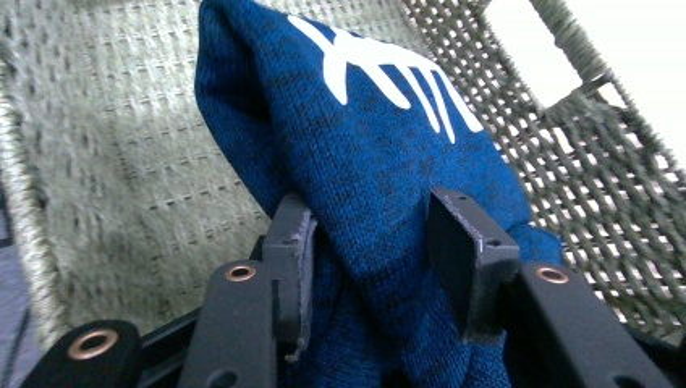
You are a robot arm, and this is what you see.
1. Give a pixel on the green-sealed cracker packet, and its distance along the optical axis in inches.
Not in view
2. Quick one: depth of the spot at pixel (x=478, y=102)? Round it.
11 inches
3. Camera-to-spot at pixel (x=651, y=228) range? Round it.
7 inches
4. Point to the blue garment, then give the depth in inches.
(x=381, y=162), 4 inches
